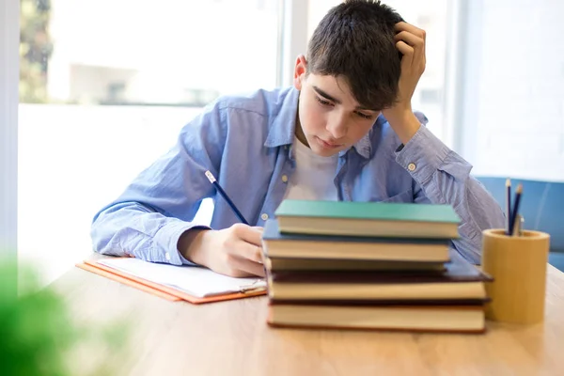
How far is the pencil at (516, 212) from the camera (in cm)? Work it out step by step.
Edges: (520, 184), (511, 234)
Physical size across the view ≈ 6.1 cm
Size in the image = √((520 − 511)² + (234 − 184)²) = 51 px
Focal length ≈ 680 px
Distance from the camera = focal length × physical size ÷ size in the image = 680 × 6.1 ÷ 51 = 81.3 cm
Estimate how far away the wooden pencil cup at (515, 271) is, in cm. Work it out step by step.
Edges: (523, 230), (523, 324)
Physical size across the view ≈ 11.3 cm
Size in the image = 324 − 230 = 94 px
Distance from the camera = focal length × physical size ÷ size in the image = 680 × 11.3 ÷ 94 = 81.7 cm
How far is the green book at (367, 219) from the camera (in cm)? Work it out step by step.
Edges: (275, 215), (459, 222)
Physical size across the view ≈ 20.8 cm
Size in the image = √((459 − 275)² + (222 − 215)²) = 184 px
Distance from the camera = focal length × physical size ÷ size in the image = 680 × 20.8 ÷ 184 = 76.9 cm
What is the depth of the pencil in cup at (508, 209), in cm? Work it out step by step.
Edges: (508, 178), (508, 234)
Physical size across the view ≈ 6.8 cm
Size in the image = 234 − 178 = 56 px
Distance from the camera = focal length × physical size ÷ size in the image = 680 × 6.8 ÷ 56 = 82.6 cm
